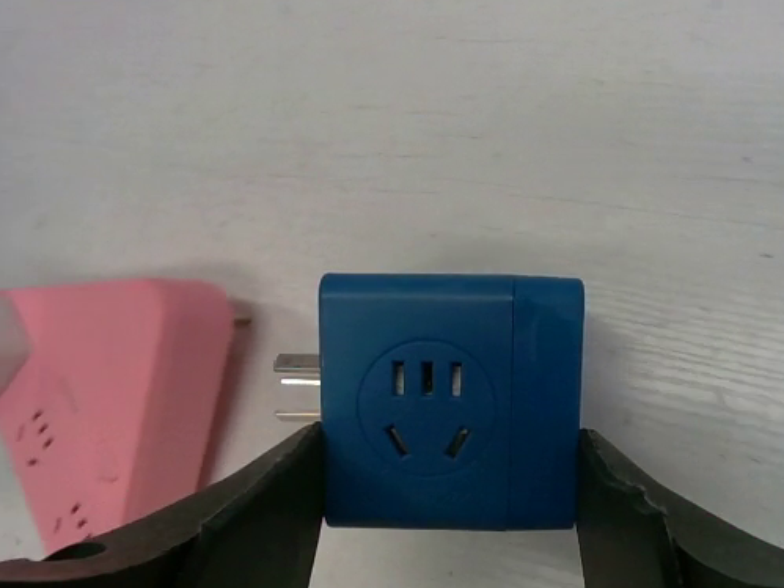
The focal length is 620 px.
1. If the arm carries something sideways from the blue plug adapter to the pink power strip, which direction does it move across the picture, right or left?
A. left B. right
A
2. With equal real widths, which would appear narrower in the image: the pink power strip or the blue plug adapter?
A. the blue plug adapter B. the pink power strip
B
3. To slide the blue plug adapter horizontally in the image until it touches the pink power strip, which way does the blue plug adapter move, left or right?
A. left B. right
A
4. Would `dist(the pink power strip) < dist(the blue plug adapter)` evaluate to true, with dist measured from the camera?
A. no B. yes
A
